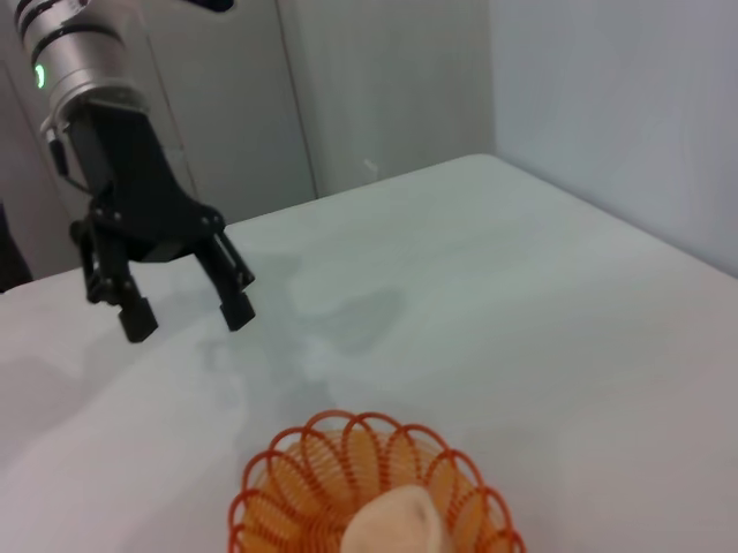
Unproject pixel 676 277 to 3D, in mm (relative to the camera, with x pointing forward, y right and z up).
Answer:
(605, 257, 2)

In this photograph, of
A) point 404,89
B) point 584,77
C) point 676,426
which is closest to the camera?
point 676,426

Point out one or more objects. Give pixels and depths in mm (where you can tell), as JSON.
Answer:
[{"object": "pastry", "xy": [392, 524]}, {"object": "basket", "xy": [313, 472], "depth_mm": 398}]

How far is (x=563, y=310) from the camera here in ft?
1.903

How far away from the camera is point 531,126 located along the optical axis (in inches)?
32.47

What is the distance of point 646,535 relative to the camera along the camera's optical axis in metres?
0.389

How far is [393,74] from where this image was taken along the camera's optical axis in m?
1.220

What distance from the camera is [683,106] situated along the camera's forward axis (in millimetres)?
601

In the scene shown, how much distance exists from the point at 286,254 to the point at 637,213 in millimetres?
351

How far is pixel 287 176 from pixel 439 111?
3.472ft

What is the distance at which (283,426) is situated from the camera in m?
0.487

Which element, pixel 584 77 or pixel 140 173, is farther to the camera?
pixel 584 77

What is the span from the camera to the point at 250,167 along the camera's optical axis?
2.025m

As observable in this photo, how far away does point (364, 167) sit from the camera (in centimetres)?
149.5

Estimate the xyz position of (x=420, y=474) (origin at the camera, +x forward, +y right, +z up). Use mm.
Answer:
(383, 24, -107)

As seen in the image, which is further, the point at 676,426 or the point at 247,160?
the point at 247,160

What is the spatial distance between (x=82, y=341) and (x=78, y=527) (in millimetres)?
219

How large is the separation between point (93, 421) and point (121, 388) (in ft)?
0.119
